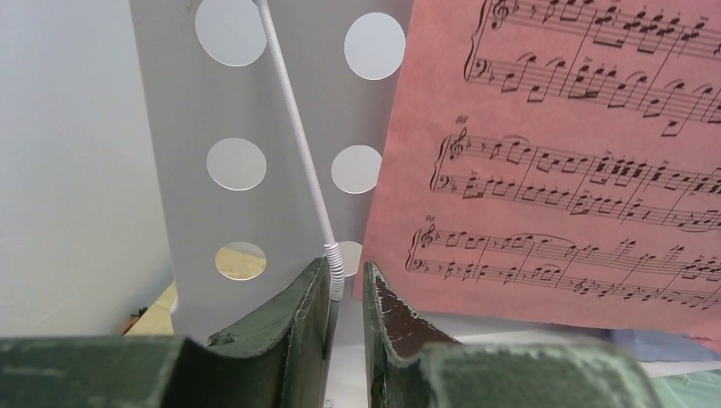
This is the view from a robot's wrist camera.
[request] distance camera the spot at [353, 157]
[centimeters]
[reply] 13.6 centimeters.
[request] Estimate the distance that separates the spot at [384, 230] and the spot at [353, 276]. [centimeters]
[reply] I get 2.9 centimeters.
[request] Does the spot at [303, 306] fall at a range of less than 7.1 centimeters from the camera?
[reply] No.
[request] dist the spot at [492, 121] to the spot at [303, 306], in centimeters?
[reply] Around 8.4 centimeters, point to point.
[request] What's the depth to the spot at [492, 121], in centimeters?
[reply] The camera is 12.2 centimeters from the spot at [492, 121].
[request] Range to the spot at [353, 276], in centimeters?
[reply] It's about 16.6 centimeters away.
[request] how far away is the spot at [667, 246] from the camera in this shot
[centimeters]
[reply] 15.0 centimeters or so.
